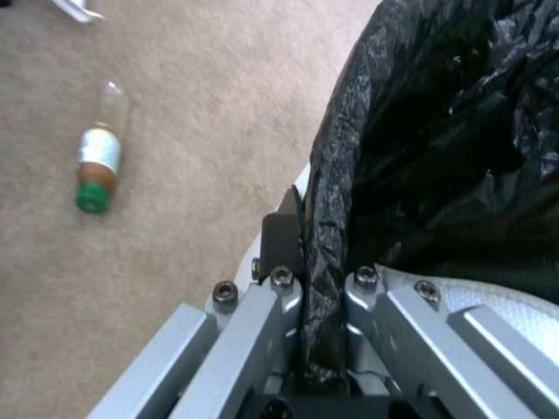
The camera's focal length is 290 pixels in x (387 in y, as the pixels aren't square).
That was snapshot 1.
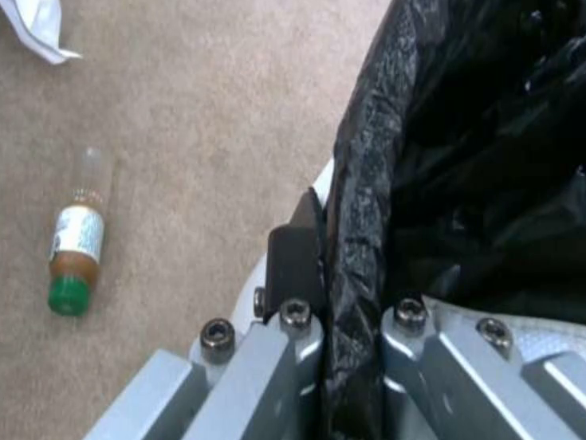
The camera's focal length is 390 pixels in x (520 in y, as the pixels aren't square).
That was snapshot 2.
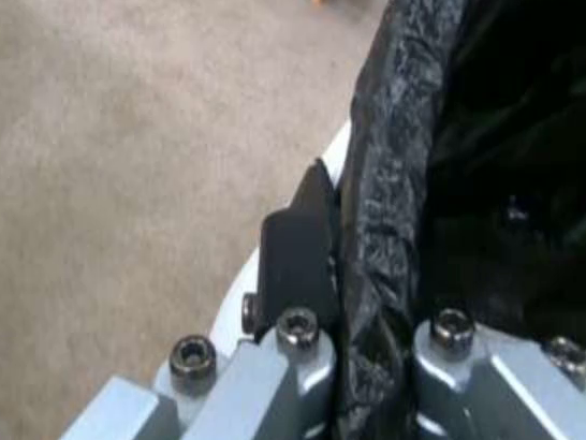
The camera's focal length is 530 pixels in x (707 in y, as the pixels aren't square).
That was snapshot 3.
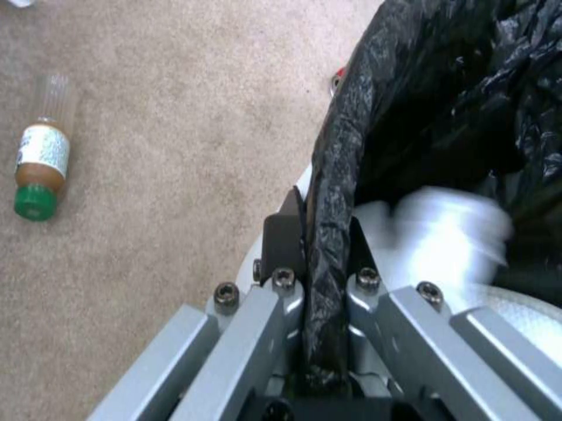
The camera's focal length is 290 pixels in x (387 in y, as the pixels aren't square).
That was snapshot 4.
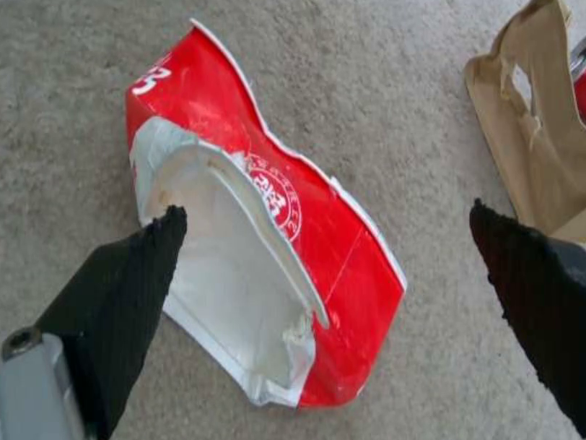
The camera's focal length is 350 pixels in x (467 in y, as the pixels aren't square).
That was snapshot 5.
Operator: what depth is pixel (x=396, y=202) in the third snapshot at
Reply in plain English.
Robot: Maybe 10.3 cm.
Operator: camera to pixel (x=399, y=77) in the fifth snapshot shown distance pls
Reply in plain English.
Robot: It's about 27.2 cm away.
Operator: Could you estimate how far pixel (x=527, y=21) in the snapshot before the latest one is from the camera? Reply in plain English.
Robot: 15.1 cm from the camera.
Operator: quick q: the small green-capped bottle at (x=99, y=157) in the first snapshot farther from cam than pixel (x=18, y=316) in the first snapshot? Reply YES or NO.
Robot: YES
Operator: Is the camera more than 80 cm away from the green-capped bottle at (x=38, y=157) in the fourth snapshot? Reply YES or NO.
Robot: NO
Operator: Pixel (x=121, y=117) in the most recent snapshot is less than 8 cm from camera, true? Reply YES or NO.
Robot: NO
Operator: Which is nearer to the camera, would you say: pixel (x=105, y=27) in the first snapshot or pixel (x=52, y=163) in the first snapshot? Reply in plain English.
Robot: Pixel (x=52, y=163) in the first snapshot is closer to the camera.
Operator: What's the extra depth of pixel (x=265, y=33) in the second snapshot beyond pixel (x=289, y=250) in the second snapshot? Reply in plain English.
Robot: 71.3 cm, approximately.
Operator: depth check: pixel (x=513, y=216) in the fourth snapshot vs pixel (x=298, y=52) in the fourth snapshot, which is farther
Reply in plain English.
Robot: Pixel (x=298, y=52) in the fourth snapshot, it's more distant.
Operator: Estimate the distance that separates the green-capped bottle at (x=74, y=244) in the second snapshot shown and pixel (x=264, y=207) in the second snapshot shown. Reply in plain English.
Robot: Somewhere around 27.3 cm.
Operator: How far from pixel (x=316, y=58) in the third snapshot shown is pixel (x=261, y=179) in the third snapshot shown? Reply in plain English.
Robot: Somewhere around 47.7 cm.
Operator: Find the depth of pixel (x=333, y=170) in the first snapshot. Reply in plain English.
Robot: That's 10.5 cm.
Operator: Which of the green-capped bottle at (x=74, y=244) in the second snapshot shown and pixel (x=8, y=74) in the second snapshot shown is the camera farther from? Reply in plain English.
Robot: My answer is pixel (x=8, y=74) in the second snapshot shown.
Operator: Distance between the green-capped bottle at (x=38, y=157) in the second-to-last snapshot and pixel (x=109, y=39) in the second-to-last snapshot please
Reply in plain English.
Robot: Estimated: 26.0 cm.
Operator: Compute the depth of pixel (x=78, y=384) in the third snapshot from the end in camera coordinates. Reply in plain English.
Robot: About 62.2 cm from the camera.
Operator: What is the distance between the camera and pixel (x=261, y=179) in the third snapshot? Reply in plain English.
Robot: Looks like 98.5 cm.
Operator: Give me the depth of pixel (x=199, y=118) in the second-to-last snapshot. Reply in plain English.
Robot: Depth: 54.2 cm.
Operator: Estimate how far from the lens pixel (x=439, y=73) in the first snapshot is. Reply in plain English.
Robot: 16.1 cm, roughly.
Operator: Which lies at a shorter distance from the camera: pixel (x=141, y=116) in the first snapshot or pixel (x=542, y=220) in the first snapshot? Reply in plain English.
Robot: The closer one is pixel (x=542, y=220) in the first snapshot.
